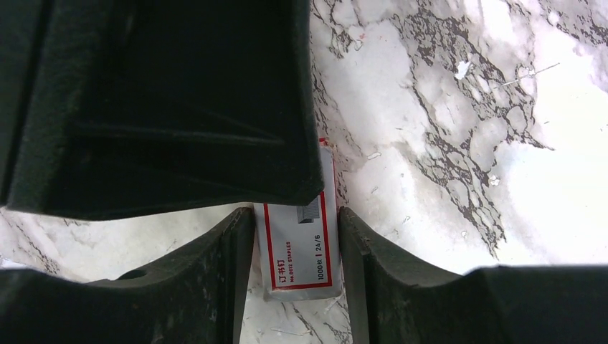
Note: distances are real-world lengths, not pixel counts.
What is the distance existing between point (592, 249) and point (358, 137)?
0.128 meters

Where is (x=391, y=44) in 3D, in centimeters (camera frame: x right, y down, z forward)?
(4.0, -6.1, 14.5)

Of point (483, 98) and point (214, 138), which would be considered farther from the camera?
point (483, 98)

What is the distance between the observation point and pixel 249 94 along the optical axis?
71mm

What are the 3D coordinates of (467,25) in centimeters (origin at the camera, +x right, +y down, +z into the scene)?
(7.5, -6.9, 14.4)

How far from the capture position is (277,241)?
0.137m

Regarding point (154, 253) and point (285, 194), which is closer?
point (285, 194)

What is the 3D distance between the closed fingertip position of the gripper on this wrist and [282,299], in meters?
0.039

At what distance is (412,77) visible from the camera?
0.480 ft

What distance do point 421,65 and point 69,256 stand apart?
0.200m

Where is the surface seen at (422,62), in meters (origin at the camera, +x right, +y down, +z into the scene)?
(0.055, -0.052, 0.145)

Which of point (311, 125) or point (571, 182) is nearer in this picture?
point (311, 125)

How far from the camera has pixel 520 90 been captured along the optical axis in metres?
0.146

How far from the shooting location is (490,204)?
15.1 cm

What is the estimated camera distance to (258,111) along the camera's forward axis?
7.6cm

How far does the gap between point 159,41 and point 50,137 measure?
0.079 ft

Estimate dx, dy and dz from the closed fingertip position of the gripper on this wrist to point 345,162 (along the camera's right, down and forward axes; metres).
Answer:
(0.025, -0.024, 0.001)

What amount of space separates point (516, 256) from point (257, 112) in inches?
5.93

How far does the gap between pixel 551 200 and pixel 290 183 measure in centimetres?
13.5

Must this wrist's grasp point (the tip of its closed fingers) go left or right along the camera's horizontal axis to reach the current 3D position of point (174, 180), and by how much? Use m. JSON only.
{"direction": "left", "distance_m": 0.029}

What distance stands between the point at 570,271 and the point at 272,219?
0.113 meters

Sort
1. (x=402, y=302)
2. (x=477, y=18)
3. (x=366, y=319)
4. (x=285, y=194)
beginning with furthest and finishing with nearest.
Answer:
(x=477, y=18) > (x=285, y=194) > (x=366, y=319) > (x=402, y=302)

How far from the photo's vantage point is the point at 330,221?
5.35 inches

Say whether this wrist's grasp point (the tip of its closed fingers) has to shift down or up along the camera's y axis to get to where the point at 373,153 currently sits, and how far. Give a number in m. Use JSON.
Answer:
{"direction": "up", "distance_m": 0.029}

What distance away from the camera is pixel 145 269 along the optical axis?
7.8 cm

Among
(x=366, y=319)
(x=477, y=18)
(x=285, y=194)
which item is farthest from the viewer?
(x=477, y=18)

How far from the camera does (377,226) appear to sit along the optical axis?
153mm
